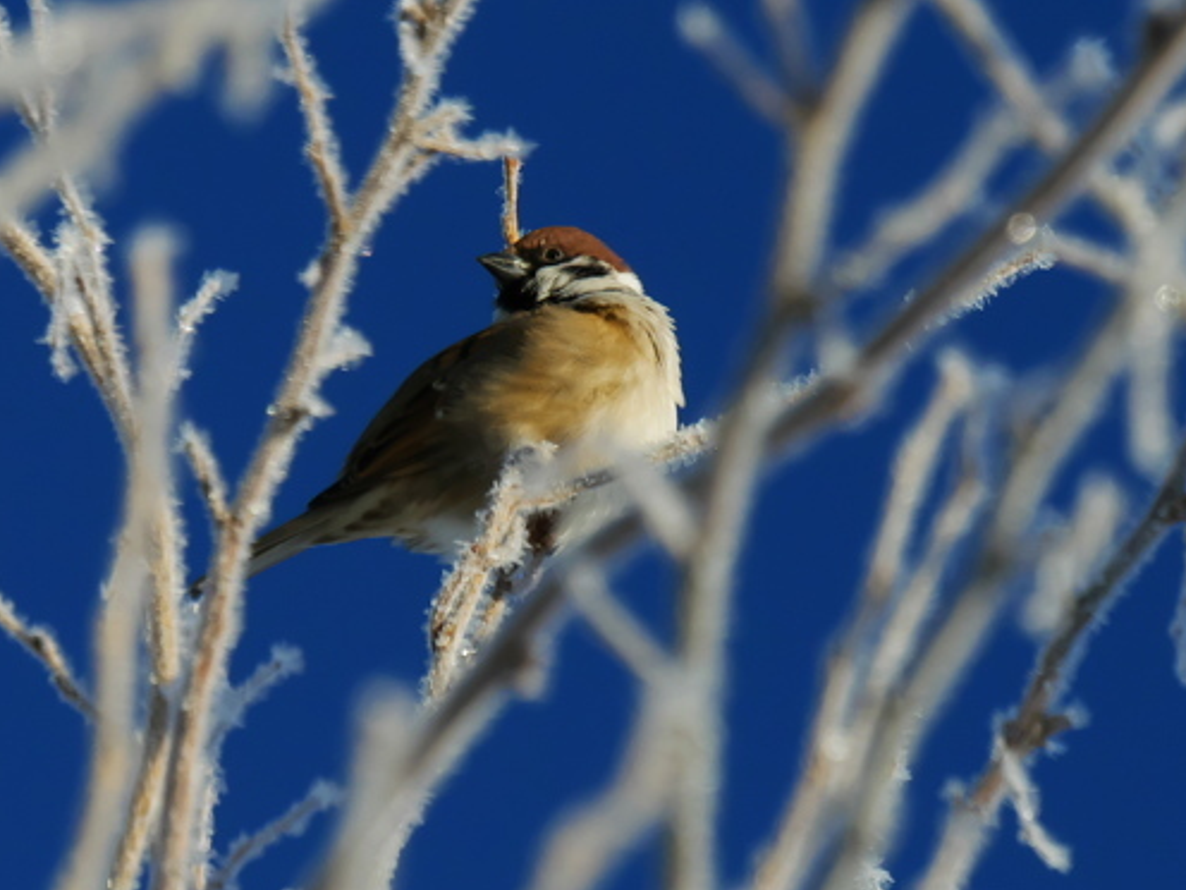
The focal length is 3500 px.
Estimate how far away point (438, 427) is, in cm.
83.4
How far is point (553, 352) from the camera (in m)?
0.840
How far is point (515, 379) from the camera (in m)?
0.837
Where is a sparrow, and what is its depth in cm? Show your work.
Pixel: (508, 400)
Edges: (252, 572), (649, 297)
Size in pixels = sqrt((649 - 252)^2 + (572 - 297)^2) = 483 px
True size ≈ 11.5 cm
Distance = focal length * true size / size in pixels = 3500 * 11.5 / 483 = 83.3 cm
